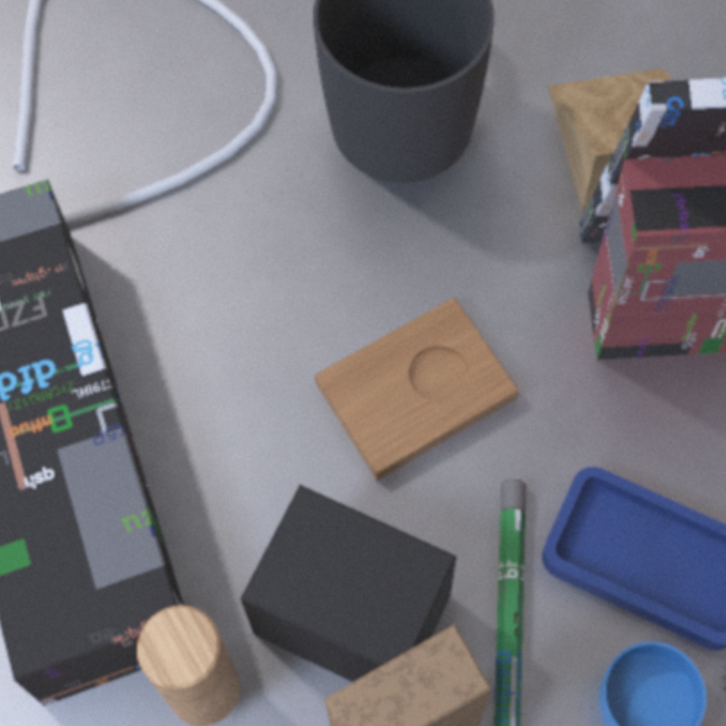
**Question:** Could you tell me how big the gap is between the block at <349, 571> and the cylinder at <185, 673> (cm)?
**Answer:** 1.4

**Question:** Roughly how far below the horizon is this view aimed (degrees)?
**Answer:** 68

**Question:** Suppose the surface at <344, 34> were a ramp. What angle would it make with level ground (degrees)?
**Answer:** 86

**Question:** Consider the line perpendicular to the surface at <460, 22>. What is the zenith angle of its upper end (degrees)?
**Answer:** 87

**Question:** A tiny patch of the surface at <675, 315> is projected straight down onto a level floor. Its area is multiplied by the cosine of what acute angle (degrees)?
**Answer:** 90

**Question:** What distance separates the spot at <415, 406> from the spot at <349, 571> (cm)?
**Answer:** 10.0

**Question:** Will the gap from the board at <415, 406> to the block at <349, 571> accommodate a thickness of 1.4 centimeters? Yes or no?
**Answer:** yes

